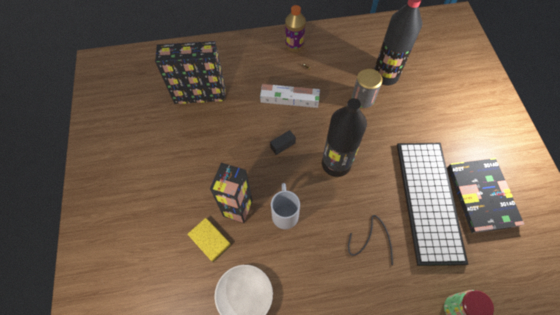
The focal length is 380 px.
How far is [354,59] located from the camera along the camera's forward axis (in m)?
1.289

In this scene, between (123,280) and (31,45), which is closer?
(123,280)

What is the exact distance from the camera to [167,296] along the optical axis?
95.6 cm

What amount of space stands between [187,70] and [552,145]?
1940 mm

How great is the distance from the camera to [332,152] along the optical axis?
3.225ft

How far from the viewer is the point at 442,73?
1260 mm

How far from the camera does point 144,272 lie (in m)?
0.982

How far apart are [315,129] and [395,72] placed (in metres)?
0.312

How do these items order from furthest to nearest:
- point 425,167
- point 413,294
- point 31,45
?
point 31,45 > point 425,167 > point 413,294

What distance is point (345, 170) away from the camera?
1.067 meters

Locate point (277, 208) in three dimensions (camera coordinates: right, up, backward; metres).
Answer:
(-0.006, -0.142, -1.052)

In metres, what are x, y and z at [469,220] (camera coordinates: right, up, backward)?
(0.515, -0.172, -1.023)

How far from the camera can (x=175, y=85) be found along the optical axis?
1130 mm

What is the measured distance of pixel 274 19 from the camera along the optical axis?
7.881 feet

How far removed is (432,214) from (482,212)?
0.137 m

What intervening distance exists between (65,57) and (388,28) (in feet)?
6.630

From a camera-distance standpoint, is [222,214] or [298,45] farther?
[298,45]

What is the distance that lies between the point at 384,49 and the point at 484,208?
0.532 metres

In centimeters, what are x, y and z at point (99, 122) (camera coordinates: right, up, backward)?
(-56.7, 10.9, -118.5)

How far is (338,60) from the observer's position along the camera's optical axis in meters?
1.287

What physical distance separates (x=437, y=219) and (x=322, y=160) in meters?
0.352

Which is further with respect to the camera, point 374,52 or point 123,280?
point 374,52

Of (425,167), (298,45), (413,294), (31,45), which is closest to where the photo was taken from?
(413,294)
